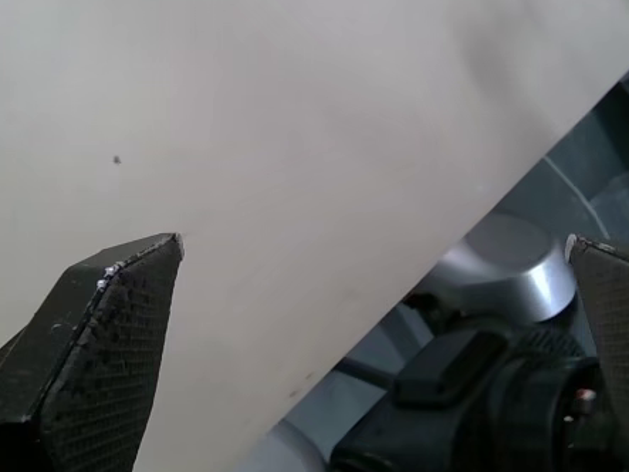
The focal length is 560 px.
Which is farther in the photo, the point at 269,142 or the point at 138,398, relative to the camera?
the point at 269,142

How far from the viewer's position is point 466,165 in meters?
0.196

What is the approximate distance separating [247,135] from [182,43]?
3.0 cm

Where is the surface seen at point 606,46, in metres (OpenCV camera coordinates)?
(0.145, -0.094, 0.269)

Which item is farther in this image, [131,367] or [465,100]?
[465,100]

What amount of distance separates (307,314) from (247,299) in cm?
1.8

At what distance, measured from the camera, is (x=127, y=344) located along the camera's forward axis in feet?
0.255

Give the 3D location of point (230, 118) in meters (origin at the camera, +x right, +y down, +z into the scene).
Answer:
(-0.022, -0.032, 0.151)

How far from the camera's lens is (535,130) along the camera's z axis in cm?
22.2

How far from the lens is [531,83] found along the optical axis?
228 millimetres

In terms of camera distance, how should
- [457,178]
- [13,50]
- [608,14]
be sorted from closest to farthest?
[13,50] → [457,178] → [608,14]

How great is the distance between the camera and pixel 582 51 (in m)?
0.255

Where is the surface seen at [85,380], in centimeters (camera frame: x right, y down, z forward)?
(-2.7, 1.7, 6.7)

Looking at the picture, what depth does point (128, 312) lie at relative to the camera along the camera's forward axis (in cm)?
7.8

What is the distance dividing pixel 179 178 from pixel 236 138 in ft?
0.067

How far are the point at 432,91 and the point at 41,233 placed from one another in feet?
0.442

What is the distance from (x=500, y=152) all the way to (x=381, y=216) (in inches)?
2.61

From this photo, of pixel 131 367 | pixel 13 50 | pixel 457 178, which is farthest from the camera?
pixel 457 178

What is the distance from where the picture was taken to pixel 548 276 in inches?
15.14

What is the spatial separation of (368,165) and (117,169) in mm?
75

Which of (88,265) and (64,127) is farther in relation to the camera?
(64,127)

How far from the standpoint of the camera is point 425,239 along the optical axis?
0.178m

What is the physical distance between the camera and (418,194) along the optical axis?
0.595ft
